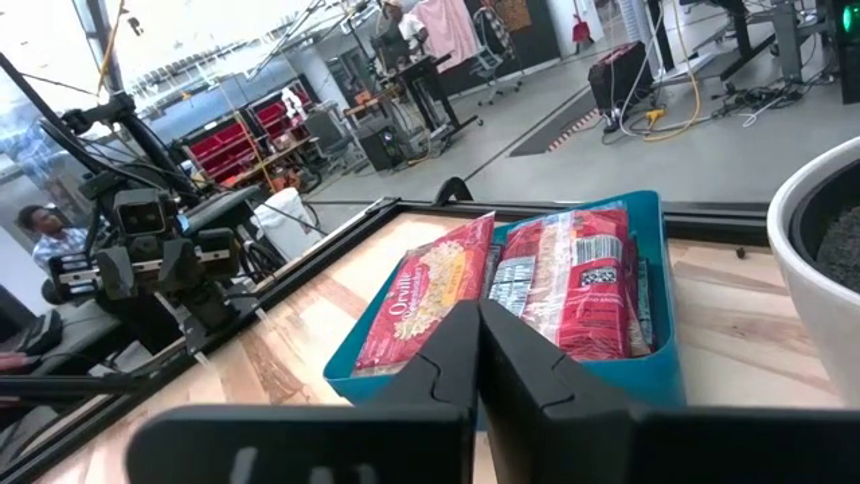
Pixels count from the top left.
Prompt: need to line up on the basket @ (645, 363), how much each way
(Unit: millimeters) Answer in JSON. Count left and down as positive.
Response: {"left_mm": -101, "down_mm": 83}

Prompt: How far forward must the end effector still travel before its fingertips draw level with the basket @ (645, 363)? (Unit: millimeters) Answer in JSON.
Response: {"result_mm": 94}

